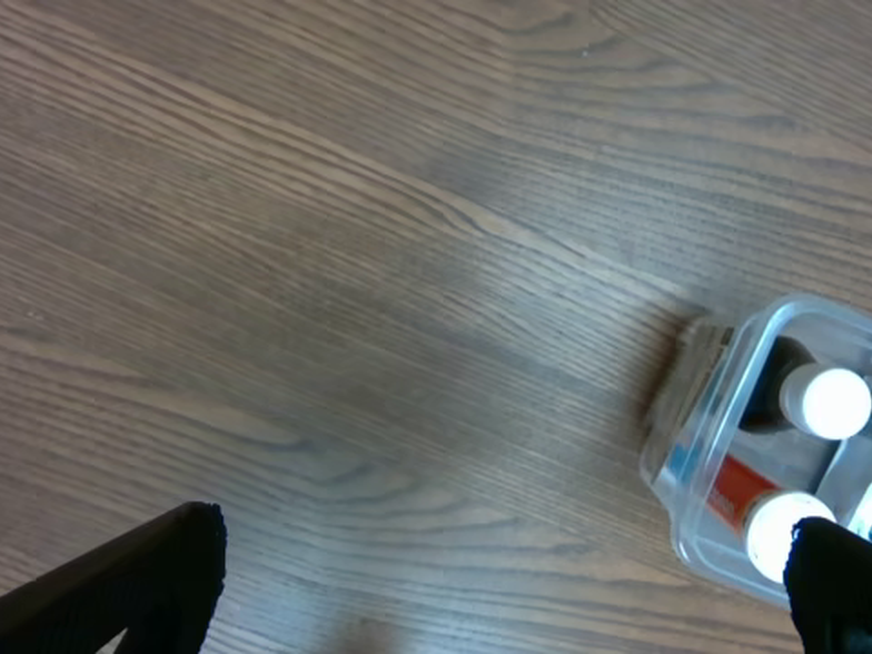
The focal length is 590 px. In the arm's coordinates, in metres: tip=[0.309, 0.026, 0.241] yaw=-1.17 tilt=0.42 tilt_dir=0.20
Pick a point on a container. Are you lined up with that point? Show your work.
Container: pixel (818, 465)
Going straight down, the gripper lands at: (462, 365)
Offset right in the picture ≈ 0.222 m
Offset up in the picture ≈ -0.061 m
Picture right, in the arm's axes = (cos(yaw), sin(yaw)) = (cos(-1.17), sin(-1.17)) = (0.390, -0.921)
Picture up, in the arm's axes = (-sin(yaw), cos(yaw)) = (0.921, 0.390)
Move = offset right × picture right + offset up × picture up = 0.222 × (0.390, -0.921) + (-0.061) × (0.921, 0.390) = (0.030, -0.228) m
Goal = tip + move = (0.309, 0.026) + (0.030, -0.228) = (0.339, -0.202) m
Distance to move = √(0.030² + (-0.228)²) = 0.230 m
Lined up (within 0.02 m)? 0.230 ≥ 0.02, so no
